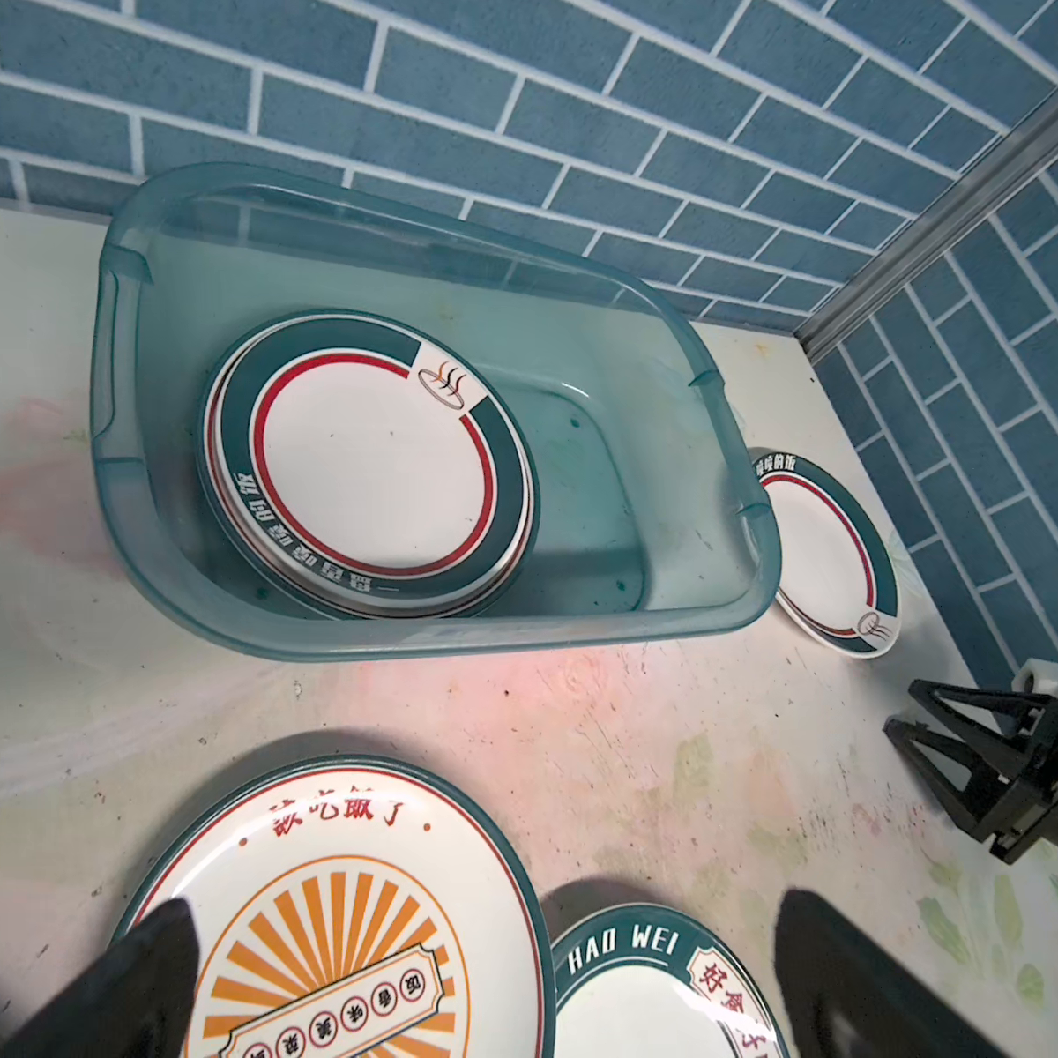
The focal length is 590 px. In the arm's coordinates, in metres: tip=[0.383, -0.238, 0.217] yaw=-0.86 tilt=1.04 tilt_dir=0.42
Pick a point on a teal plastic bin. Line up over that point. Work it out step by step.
Teal plastic bin: pixel (615, 406)
Where the gripper would land: (285, 911)
Error right in the picture ≈ 0.206 m
Error up in the picture ≈ 0.341 m
Picture right, in the arm's axes = (cos(yaw), sin(yaw)) = (cos(-0.86), sin(-0.86)) = (0.652, -0.758)
Picture up, in the arm's axes = (-sin(yaw), cos(yaw)) = (0.758, 0.652)
Move = error right × picture right + error up × picture up = 0.206 × (0.652, -0.758) + 0.341 × (0.758, 0.652) = (0.393, 0.066) m
Goal = tip + move = (0.383, -0.238) + (0.393, 0.066) = (0.776, -0.172) m
Distance to move = √(0.393² + 0.066²) = 0.399 m
Lined up already (within 0.02 m)? 0.399 ≥ 0.02, so no
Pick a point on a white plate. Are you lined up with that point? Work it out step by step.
White plate: pixel (351, 883)
Where the gripper would land: (285, 911)
Error right in the picture ≈ 0.028 m
Error up in the picture ≈ 0.011 m
Picture right, in the arm's axes = (cos(yaw), sin(yaw)) = (cos(-0.86), sin(-0.86)) = (0.652, -0.758)
Picture up, in the arm's axes = (-sin(yaw), cos(yaw)) = (0.758, 0.652)
Move = error right × picture right + error up × picture up = 0.028 × (0.652, -0.758) + 0.011 × (0.758, 0.652) = (0.027, -0.014) m
Goal = tip + move = (0.383, -0.238) + (0.027, -0.014) = (0.410, -0.252) m
Distance to move = √(0.027² + (-0.014)²) = 0.030 m
Lined up (within 0.02 m)? 0.030 ≥ 0.02, so no
